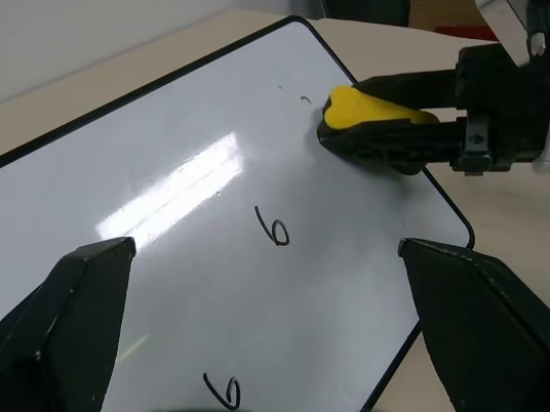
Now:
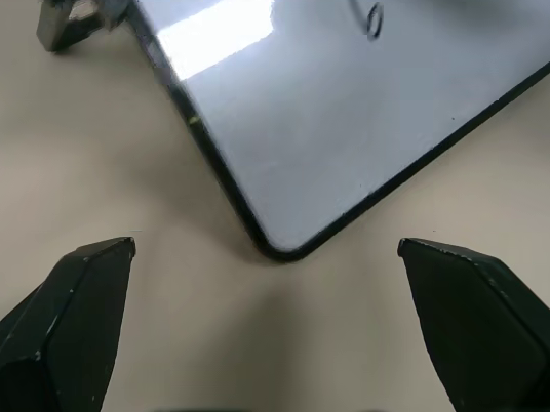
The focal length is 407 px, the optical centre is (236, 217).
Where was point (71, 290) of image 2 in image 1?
on the gripper
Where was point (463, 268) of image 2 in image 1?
on the gripper
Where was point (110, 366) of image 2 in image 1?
on the gripper
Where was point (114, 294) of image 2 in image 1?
on the gripper
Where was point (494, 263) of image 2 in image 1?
on the gripper
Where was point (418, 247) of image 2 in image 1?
on the gripper
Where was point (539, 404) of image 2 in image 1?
on the gripper
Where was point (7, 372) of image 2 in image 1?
on the gripper
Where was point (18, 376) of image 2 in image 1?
on the gripper
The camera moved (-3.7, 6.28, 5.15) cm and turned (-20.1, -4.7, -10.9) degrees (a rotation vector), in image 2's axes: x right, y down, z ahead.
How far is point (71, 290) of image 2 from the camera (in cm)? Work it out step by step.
In image 1: it moves with the camera, so can't triangulate
Estimated depth ≈ 6.8 cm
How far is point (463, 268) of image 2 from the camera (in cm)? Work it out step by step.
In image 1: it moves with the camera, so can't triangulate
Estimated depth ≈ 7.8 cm
